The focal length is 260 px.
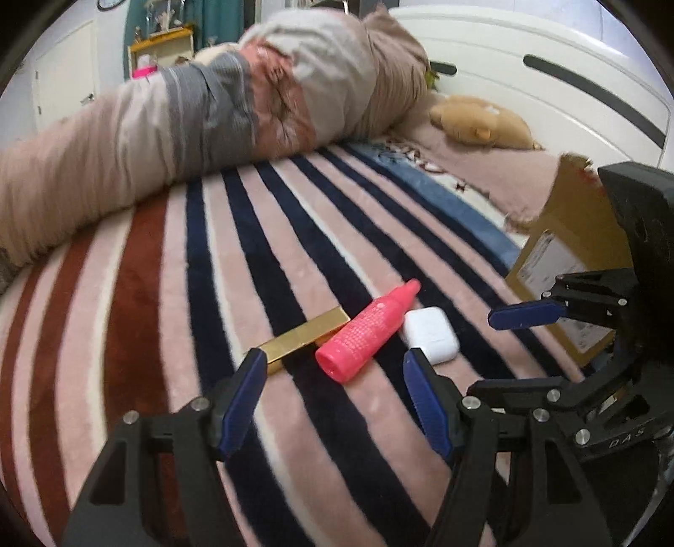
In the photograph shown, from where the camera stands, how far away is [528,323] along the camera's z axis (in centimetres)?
14.5

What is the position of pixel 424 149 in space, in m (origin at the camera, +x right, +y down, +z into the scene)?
(0.208, -0.319, 0.525)

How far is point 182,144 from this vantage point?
31.7 centimetres

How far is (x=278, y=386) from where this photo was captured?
0.179 meters

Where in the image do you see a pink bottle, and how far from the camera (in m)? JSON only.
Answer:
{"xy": [367, 333], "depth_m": 0.186}

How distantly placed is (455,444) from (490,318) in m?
0.130

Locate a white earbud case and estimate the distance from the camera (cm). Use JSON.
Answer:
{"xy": [430, 335], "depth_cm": 20.0}

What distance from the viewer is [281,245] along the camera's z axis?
28.8cm

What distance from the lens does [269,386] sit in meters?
0.178

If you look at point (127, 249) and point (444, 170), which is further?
point (444, 170)

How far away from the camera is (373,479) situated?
0.134m

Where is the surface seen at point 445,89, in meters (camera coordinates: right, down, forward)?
(0.433, -0.777, 0.743)

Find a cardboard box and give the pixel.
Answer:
[565, 261]

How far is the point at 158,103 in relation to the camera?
25.5 cm

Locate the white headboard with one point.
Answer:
[548,84]

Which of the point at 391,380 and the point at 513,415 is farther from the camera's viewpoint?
the point at 391,380

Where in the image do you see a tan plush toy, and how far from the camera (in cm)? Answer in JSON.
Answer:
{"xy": [480, 122], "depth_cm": 38.5}

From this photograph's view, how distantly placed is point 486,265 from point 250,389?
11.86 inches

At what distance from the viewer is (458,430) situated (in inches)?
2.56

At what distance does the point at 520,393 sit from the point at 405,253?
0.213 metres

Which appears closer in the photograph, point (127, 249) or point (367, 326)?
point (367, 326)

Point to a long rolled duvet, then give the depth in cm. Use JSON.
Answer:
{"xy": [211, 110], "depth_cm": 31.4}

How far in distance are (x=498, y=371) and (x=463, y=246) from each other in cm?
17.6
